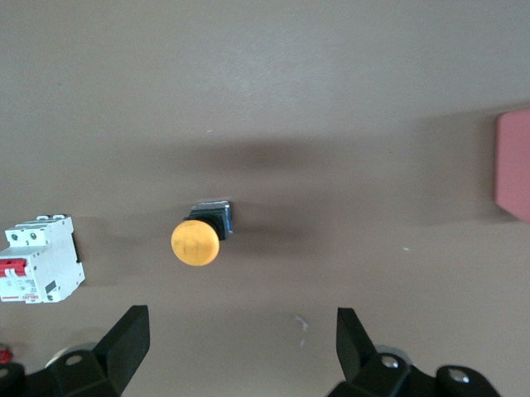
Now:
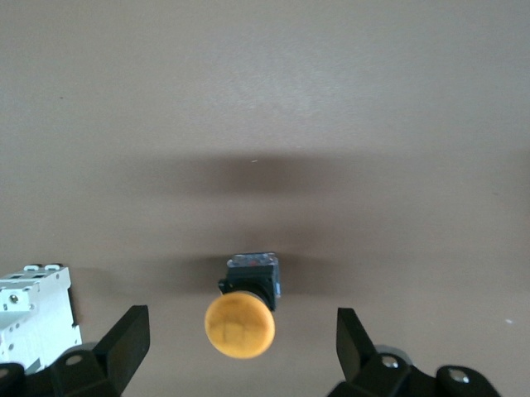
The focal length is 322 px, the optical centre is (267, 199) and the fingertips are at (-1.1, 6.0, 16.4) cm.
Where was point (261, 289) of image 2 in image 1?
[212, 222]
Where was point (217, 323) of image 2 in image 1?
[179, 241]
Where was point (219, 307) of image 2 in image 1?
[179, 229]
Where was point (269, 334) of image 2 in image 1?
[215, 247]
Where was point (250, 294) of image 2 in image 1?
[202, 221]
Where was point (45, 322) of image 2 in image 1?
[57, 255]
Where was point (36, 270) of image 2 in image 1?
[46, 219]
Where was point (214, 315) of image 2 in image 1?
[177, 235]
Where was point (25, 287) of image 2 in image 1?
[41, 228]
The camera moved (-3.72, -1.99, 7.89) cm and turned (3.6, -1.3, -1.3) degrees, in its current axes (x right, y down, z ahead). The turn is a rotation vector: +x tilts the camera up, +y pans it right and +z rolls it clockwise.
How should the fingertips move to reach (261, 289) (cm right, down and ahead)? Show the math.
Match in image 1: (212, 222)
Lens distortion: small
Without the rotation = (212, 222) rotated by (-3.6, 1.3, 1.3) degrees = (218, 241)
Disparity in y = 241 − 289 = -48 px
Pixels from centre = 241 − 199 = 42 px
Depth = (focal length × move down − pixels from centre × move ahead) ÷ disparity = (322 × (-1.99) − 42 × 7.89) ÷ (-48) = (-640.78 − 331.38) ÷ (-48) = -972.16 ÷ (-48) = 20.3 cm
Right of the camera = (x − centre x) × depth ÷ focal length = (261 − 267) × 20.3 ÷ 322 = -0.4 cm
Down from the camera = (y − centre y) × depth ÷ focal length = (289 − 199) × 20.3 ÷ 322 = 5.7 cm
From the fingertips = (right, down, depth) − fingertips = (-0.4, 5.7, 20.3) − (-1.1, 6.0, 16.4) = (0.7, -0.3, 3.9) cm
Between the fingers? no
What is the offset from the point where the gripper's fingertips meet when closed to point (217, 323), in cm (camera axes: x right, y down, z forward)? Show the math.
Match in image 1: (179, 241)
Lens distortion: small
Without the rotation = (179, 241) rotated by (-3.6, 1.3, 1.3) degrees = (185, 260)
Disparity in y = 260 − 323 = -63 px
Pixels from centre = 260 − 199 = 61 px
Depth = (focal length × move down − pixels from centre × move ahead) ÷ disparity = (322 × (-1.99) − 61 × 7.89) ÷ (-63) = (-640.78 − 481.29) ÷ (-63) = -1122.07 ÷ (-63) = 17.8 cm
Right of the camera = (x − centre x) × depth ÷ focal length = (217 − 267) × 17.8 ÷ 322 = -2.8 cm
Down from the camera = (y − centre y) × depth ÷ focal length = (323 − 199) × 17.8 ÷ 322 = 6.9 cm
From the fingertips = (right, down, depth) − fingertips = (-2.8, 6.9, 17.8) − (-1.1, 6.0, 16.4) = (-1.7, 0.9, 1.4) cm
Between the fingers? maybe
